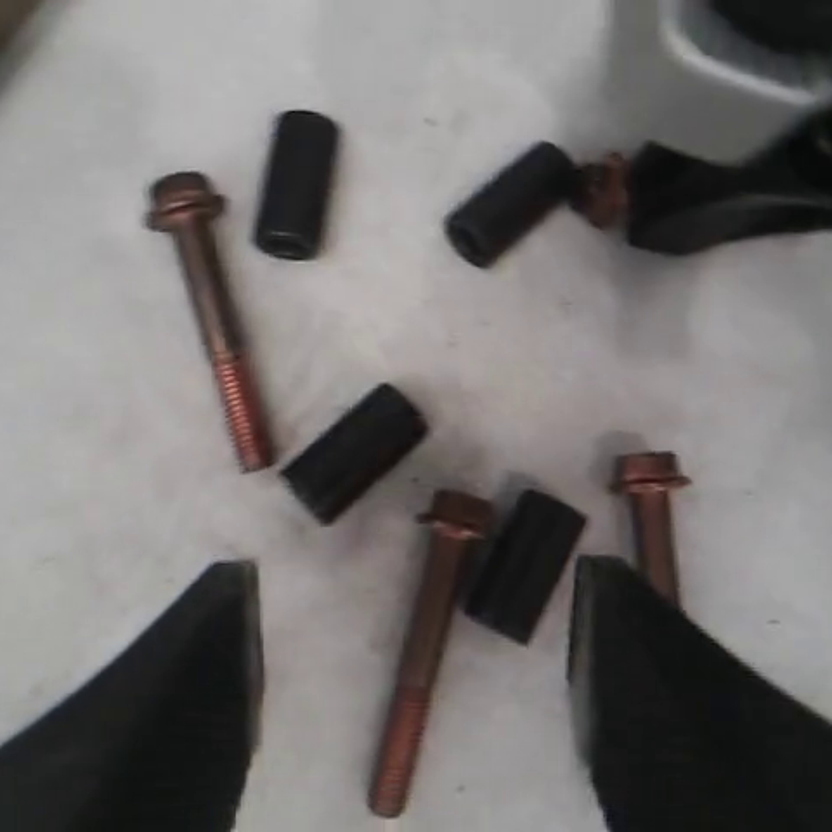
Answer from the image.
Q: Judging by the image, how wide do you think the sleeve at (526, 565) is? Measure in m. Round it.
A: 0.02 m
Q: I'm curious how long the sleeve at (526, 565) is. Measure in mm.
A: 34 mm
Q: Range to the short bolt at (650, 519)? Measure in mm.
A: 215 mm
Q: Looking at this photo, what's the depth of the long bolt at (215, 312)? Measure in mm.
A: 205 mm
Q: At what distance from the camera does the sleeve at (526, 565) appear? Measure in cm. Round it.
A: 20 cm
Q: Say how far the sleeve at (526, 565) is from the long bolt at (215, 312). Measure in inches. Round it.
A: 4 in
